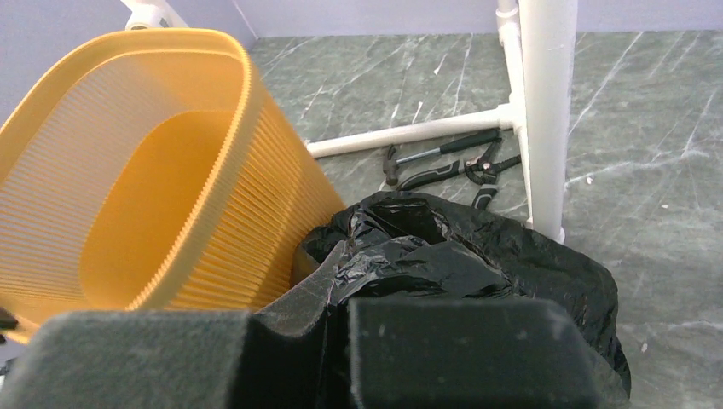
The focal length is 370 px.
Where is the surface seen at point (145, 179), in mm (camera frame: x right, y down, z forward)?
(-222, -23, 367)

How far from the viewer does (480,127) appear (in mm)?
513

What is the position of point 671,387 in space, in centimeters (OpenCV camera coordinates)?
(26.7, 16.2, 32.2)

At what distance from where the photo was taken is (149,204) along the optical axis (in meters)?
0.37

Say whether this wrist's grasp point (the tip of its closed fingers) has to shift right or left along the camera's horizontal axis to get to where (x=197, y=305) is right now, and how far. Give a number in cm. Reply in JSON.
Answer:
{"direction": "left", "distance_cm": 10.2}

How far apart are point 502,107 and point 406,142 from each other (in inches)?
5.64

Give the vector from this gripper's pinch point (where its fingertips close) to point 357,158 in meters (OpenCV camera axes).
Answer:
(-0.011, -0.089, 0.442)

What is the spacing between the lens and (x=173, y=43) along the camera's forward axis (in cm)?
30.9

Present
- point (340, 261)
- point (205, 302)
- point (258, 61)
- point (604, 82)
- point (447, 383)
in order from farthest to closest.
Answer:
point (258, 61), point (604, 82), point (205, 302), point (340, 261), point (447, 383)

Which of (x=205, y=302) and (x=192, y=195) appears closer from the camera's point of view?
(x=205, y=302)

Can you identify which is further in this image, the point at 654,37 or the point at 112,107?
the point at 654,37

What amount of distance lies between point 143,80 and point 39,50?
427 mm

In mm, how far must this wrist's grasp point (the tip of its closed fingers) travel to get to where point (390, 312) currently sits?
116

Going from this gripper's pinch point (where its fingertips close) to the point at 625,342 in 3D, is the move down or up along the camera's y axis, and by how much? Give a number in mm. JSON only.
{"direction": "down", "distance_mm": 115}

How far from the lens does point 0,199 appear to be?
28.5cm

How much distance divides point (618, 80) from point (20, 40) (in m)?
0.88

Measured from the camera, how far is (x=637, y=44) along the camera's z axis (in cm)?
50.2

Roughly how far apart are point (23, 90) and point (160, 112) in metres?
0.42

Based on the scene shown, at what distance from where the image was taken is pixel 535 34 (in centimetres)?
17.7

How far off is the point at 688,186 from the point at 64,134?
2.010ft

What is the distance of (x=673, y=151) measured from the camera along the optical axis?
1.368ft

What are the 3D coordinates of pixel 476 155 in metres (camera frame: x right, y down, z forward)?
(0.148, -0.065, 0.509)

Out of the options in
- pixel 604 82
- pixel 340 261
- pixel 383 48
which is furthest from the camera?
pixel 383 48

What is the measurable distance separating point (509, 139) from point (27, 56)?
0.75m

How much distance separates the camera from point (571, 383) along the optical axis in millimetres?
29

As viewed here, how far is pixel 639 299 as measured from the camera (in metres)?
0.36

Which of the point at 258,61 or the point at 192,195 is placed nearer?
the point at 192,195
